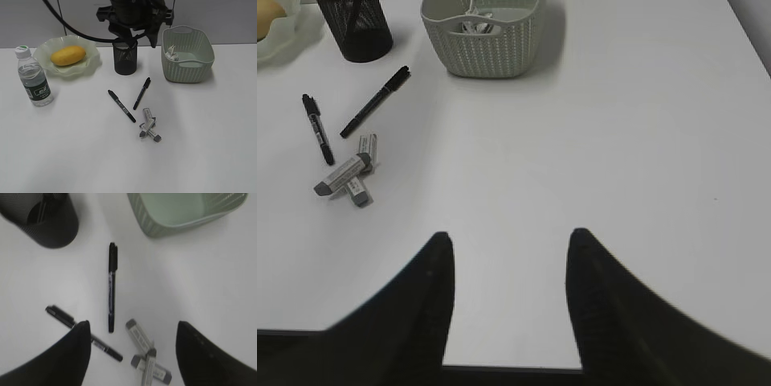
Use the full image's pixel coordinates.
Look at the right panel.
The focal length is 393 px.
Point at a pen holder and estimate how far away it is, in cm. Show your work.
Position in the image: (357, 33)
Edges: (333, 35), (384, 16)
Size in pixels = sqrt((384 - 333)^2 + (35 - 16)^2) = 54 px
True size ≈ 7.6 cm
Depth = focal length * true size / size in pixels = 393 * 7.6 / 54 = 55.3 cm
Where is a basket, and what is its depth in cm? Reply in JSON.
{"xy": [486, 44], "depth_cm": 48.0}
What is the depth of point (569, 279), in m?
0.115
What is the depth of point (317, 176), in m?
0.454
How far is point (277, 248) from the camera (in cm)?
40.0
